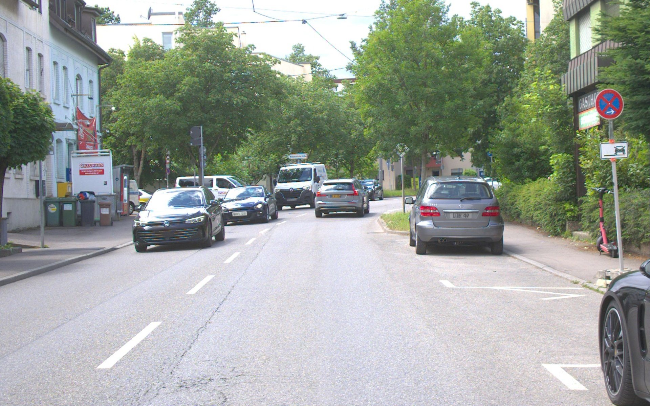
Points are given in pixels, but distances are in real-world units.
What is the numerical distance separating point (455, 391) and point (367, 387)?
2.16ft

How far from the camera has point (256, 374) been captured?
8.82 meters

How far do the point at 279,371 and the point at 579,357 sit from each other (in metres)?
2.59

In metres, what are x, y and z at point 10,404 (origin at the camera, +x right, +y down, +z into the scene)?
(-2.14, 1.40, 7.94)

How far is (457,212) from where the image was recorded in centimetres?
2286

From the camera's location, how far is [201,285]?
53.6 ft

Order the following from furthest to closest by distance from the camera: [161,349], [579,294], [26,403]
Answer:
[579,294]
[161,349]
[26,403]

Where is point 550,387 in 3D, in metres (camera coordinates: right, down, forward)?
(1.62, 1.33, 8.24)

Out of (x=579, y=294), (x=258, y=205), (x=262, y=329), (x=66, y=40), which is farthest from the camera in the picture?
(x=66, y=40)

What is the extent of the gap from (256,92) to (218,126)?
2514mm

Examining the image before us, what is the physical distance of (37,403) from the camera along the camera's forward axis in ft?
25.7

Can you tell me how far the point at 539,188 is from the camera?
29.5 m

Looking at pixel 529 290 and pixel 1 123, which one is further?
pixel 1 123

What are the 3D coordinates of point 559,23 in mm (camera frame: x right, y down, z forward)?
(10426, -7696, 51141)

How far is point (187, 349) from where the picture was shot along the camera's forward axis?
10.2 metres

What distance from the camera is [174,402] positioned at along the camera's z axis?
7.92 metres

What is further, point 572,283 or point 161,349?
point 572,283

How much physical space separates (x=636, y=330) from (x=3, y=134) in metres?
18.1

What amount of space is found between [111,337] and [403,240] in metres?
16.6

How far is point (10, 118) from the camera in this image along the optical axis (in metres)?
22.8

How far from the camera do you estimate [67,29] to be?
46.0 m

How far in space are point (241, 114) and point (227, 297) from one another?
45111mm

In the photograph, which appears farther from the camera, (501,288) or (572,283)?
(572,283)
